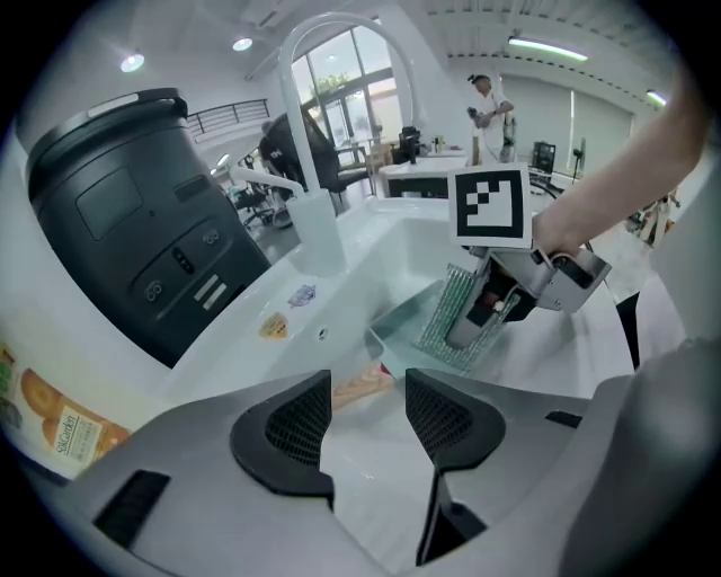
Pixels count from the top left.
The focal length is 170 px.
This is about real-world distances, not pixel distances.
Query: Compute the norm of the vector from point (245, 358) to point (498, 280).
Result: 0.272 m
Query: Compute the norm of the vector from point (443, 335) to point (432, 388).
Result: 0.137 m
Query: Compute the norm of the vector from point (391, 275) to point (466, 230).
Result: 0.238 m
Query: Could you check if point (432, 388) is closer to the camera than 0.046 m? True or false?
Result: false
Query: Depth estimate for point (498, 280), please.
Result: 0.127 m
